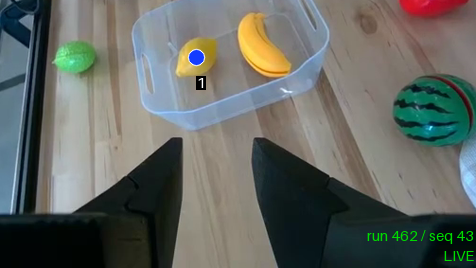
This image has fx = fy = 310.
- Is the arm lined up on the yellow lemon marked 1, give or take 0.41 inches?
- nope
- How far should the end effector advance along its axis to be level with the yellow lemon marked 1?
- 10.8 inches
